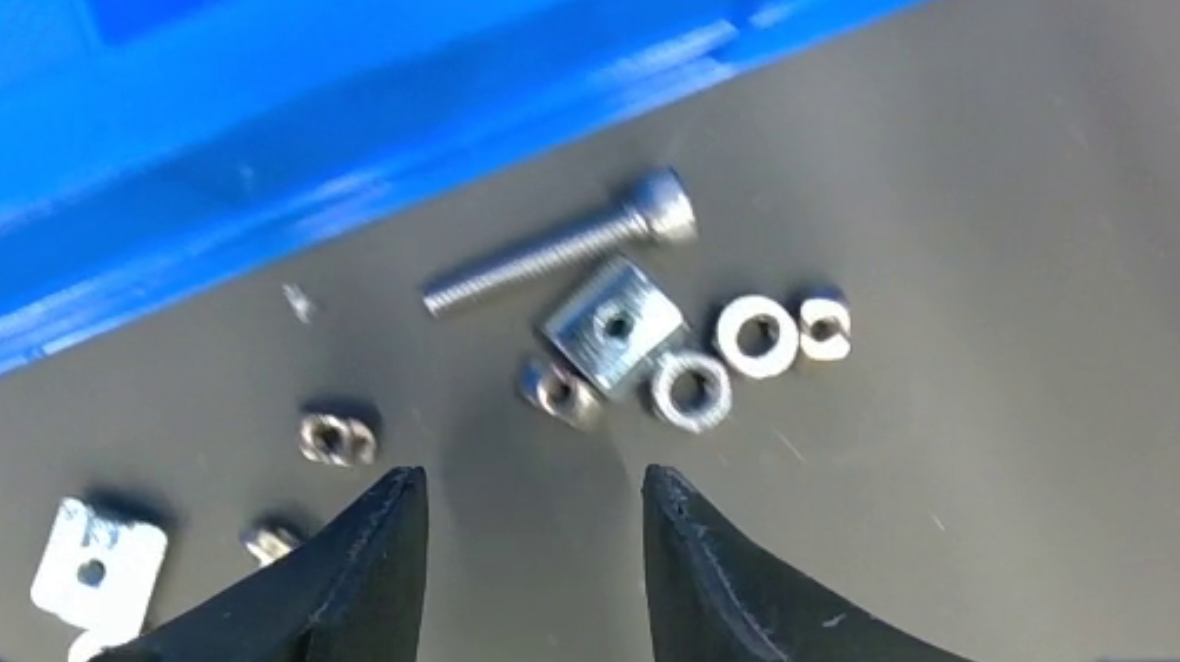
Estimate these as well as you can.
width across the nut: 0.014 m.
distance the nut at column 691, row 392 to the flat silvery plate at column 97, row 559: 0.109 m.
